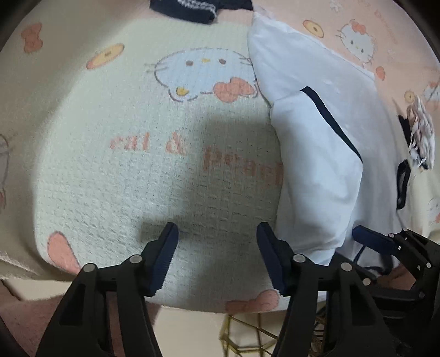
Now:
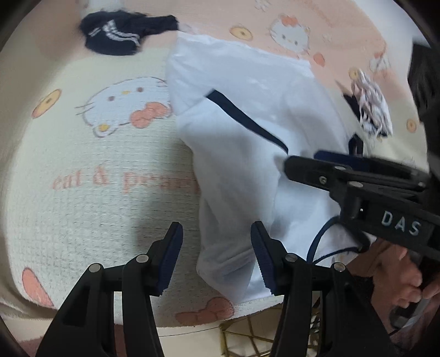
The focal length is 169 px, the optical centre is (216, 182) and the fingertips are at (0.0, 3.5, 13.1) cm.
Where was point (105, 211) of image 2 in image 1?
[178, 184]
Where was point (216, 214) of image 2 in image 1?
[295, 209]
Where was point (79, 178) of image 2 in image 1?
[148, 141]
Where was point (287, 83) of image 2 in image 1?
[355, 92]
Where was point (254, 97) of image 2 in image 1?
[330, 99]
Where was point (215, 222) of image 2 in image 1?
[293, 216]
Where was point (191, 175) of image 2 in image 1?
[275, 164]
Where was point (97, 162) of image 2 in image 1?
[173, 127]
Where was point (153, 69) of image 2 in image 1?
[234, 43]
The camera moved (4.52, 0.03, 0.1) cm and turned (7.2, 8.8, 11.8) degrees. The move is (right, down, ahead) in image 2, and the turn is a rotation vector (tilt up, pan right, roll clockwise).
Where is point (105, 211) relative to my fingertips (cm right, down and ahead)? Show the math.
In image 1: (178, 184)
Lens distortion: too large to triangulate
Depth by eye ~ 11.3 cm
Right of the camera ~ -8.9 cm
Down from the camera ~ 2.4 cm
Offset = (right, down, depth) - fingertips = (-8.9, 2.4, 11.3) - (0.0, 3.5, 13.1) = (-8.9, -1.1, -1.8) cm
Would the fingertips close on that exact spot? no
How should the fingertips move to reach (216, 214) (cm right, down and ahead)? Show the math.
In image 1: (295, 209)
Lens distortion: too large to triangulate
Depth by eye ~ 12.4 cm
Right of the camera = (x - centre x) * depth / focal length = (216 - 216) * 12.4 / 169 = 0.0 cm
Down from the camera = (y - centre y) * depth / focal length = (214 - 182) * 12.4 / 169 = 2.3 cm
Offset = (right, down, depth) - fingertips = (0.0, 2.3, 12.4) - (0.0, 3.5, 13.1) = (0.0, -1.2, -0.7) cm
Would the fingertips close on that exact spot? maybe
